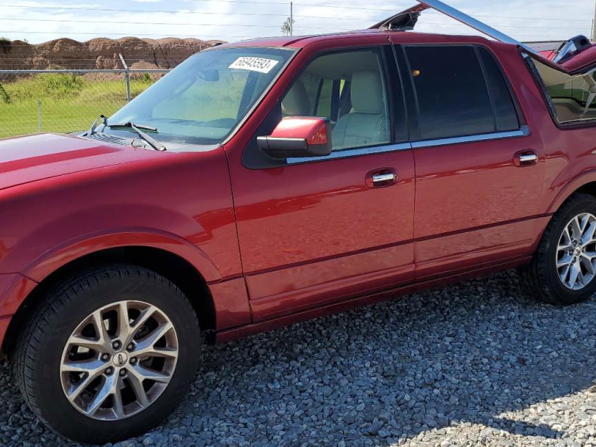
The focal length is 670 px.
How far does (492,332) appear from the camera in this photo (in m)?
4.48

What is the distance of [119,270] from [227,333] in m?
0.73

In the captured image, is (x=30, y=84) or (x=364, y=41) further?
(x=30, y=84)

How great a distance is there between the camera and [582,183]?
4.72m

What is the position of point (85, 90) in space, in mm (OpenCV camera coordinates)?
(-7259, -4549, 22620)

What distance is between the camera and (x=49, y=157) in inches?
129

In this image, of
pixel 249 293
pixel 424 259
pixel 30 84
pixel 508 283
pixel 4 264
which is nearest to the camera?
pixel 4 264

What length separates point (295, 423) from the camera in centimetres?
333

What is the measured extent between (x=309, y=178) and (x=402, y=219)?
710 mm

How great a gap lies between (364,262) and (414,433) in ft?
3.26

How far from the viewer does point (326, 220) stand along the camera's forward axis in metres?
3.58

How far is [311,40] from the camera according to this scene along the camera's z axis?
12.5 feet

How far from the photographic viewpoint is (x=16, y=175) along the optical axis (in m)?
2.98

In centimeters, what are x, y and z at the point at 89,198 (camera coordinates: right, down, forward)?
(-92, -11, 293)

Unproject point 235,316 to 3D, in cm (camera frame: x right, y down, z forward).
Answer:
(-32, 48, 343)

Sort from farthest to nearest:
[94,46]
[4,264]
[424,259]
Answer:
[94,46] > [424,259] > [4,264]

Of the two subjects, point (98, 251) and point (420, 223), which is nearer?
point (98, 251)

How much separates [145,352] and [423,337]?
6.56ft

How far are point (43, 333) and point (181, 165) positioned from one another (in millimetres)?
987

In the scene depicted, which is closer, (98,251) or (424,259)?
(98,251)

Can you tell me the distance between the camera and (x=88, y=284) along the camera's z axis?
2915mm

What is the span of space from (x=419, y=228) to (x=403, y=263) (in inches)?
9.0

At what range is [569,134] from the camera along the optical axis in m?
4.65
